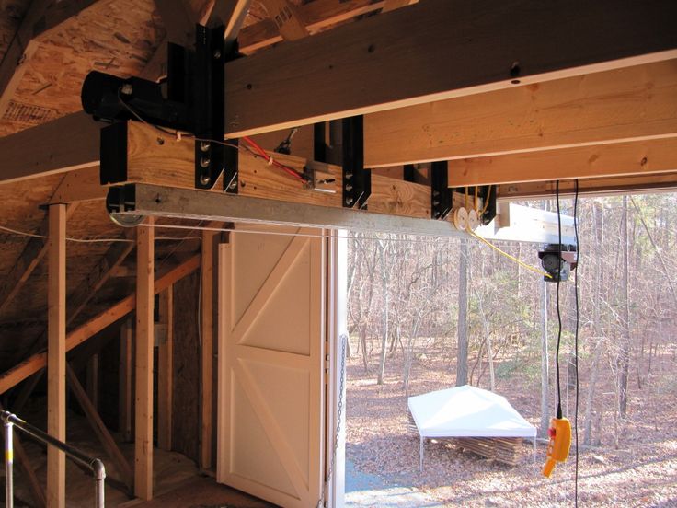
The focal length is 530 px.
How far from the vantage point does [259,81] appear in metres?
1.20

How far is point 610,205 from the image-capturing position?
9336 mm

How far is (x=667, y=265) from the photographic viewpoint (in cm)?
880

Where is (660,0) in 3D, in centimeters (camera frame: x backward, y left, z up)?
(-74, -45, 36)

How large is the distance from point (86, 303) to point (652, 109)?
481 centimetres

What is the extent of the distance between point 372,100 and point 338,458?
3.53 metres

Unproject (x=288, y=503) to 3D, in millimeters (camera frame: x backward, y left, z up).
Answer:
(-4152, 395, -1969)

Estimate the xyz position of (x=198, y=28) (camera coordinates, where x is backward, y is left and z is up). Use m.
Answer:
(-1.27, 0.34, 0.54)

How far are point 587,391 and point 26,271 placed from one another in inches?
314

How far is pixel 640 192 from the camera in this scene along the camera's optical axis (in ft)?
8.41

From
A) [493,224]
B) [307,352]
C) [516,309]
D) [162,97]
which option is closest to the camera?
[162,97]

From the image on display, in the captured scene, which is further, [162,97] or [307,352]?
[307,352]

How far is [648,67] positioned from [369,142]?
31.9 inches

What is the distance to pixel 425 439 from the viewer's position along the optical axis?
665cm

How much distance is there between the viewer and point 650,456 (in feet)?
22.5

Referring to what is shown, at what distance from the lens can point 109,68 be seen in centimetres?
294

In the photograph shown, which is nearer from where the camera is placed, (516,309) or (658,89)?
(658,89)

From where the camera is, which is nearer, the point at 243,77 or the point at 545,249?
the point at 243,77

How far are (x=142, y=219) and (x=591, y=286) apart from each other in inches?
341

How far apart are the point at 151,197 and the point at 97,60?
2.05 meters

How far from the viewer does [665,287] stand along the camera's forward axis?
29.4ft

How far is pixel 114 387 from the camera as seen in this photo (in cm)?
581

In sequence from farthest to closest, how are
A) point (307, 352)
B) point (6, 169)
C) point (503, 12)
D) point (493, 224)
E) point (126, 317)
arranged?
point (126, 317)
point (307, 352)
point (493, 224)
point (6, 169)
point (503, 12)
